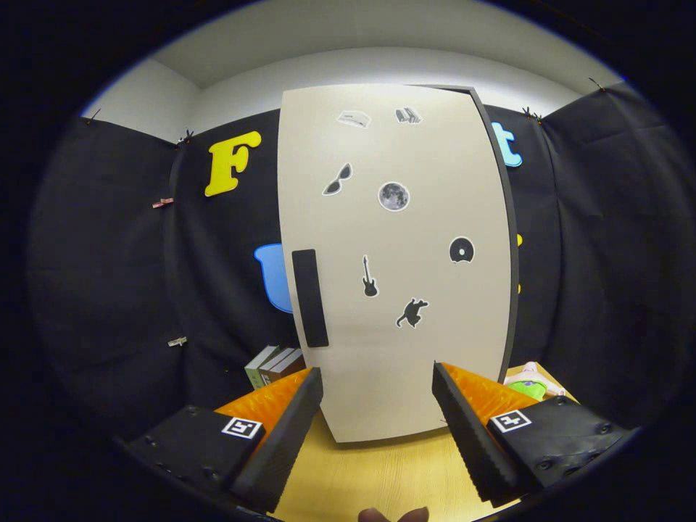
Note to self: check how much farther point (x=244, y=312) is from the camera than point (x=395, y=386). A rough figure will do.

about 19in

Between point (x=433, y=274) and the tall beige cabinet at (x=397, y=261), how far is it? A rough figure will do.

about 2in

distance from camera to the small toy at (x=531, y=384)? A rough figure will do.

about 16in

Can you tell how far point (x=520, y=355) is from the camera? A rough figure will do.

about 31in

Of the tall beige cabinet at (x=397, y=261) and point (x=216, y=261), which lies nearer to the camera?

the tall beige cabinet at (x=397, y=261)

